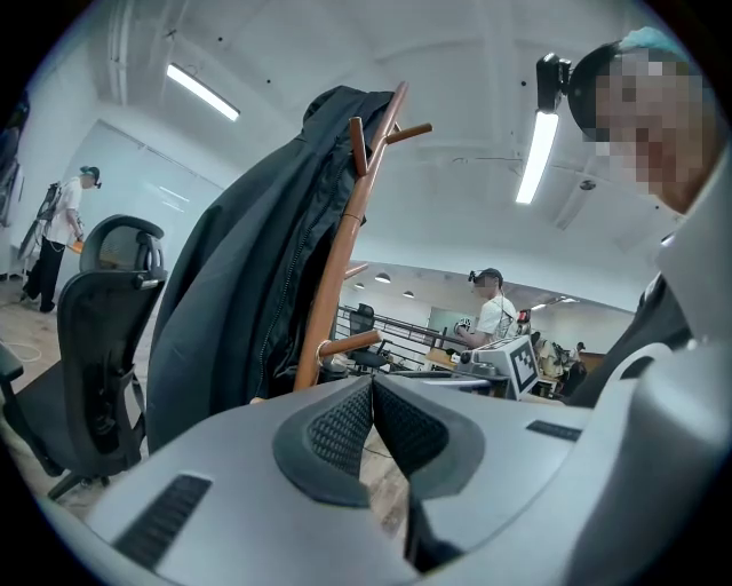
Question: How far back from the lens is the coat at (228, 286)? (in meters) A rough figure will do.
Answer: 0.15 meters

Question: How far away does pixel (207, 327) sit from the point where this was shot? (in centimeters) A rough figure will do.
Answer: 13 centimeters

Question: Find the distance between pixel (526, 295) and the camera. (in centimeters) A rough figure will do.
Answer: 339 centimeters

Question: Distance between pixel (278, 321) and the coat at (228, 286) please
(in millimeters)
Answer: 87 millimeters

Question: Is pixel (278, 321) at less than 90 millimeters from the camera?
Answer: no

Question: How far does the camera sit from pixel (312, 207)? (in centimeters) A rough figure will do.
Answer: 25 centimeters

